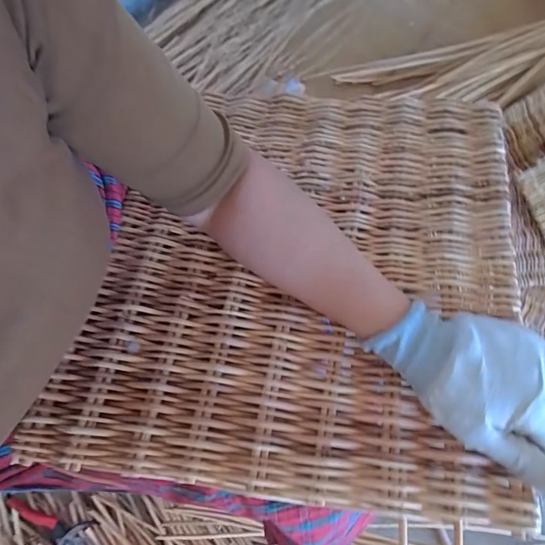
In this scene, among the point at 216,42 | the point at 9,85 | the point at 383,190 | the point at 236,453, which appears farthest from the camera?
the point at 216,42

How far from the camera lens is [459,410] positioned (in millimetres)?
249

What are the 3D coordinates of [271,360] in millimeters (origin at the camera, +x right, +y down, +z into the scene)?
(1, 79, 332)

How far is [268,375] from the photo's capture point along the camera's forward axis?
1.070 ft

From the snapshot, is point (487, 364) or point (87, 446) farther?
point (87, 446)

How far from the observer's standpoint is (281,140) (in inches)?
18.72

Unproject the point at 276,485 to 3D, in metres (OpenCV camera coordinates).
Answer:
(0.004, 0.164, 0.282)

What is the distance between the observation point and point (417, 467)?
276 millimetres

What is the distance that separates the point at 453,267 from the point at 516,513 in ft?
0.675

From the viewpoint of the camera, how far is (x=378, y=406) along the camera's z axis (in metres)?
0.301

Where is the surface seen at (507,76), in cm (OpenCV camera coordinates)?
(56.2, -46.1, 88.6)

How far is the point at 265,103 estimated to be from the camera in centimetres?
50.1

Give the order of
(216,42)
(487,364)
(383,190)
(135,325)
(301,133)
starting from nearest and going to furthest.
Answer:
(487,364) → (135,325) → (383,190) → (301,133) → (216,42)

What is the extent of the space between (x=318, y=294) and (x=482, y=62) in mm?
892

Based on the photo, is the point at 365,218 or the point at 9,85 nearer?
the point at 9,85

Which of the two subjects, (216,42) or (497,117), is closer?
(497,117)

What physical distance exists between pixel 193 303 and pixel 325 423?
166mm

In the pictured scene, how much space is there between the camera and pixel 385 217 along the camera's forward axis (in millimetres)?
394

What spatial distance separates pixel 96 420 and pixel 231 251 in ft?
0.607

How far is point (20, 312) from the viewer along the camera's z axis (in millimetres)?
263

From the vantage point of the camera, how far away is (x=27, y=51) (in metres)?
0.202

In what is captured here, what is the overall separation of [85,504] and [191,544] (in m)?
0.199

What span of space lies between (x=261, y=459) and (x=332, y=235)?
0.192 m
